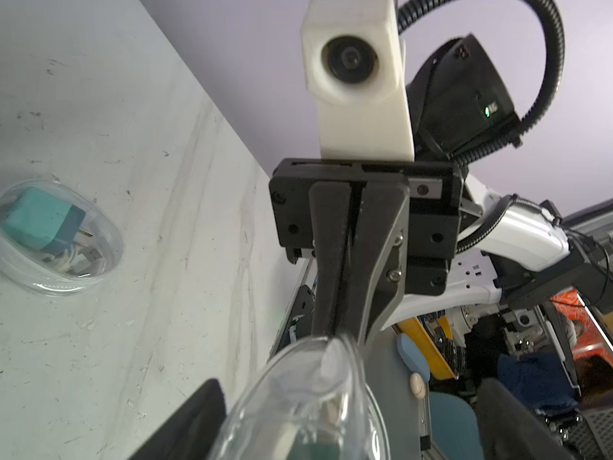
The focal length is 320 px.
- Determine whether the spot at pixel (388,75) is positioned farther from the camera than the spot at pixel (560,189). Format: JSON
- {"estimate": false}
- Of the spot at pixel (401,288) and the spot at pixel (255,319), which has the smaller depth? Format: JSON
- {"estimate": "spot at pixel (401,288)"}
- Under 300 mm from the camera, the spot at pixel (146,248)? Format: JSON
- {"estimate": false}
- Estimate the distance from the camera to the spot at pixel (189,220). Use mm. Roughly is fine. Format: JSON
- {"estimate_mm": 495}
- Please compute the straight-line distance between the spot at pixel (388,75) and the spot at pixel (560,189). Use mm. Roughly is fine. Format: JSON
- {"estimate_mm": 729}
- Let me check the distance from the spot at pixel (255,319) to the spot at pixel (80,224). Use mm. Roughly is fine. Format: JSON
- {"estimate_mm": 257}
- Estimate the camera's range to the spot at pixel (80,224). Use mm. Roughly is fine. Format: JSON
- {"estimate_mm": 346}
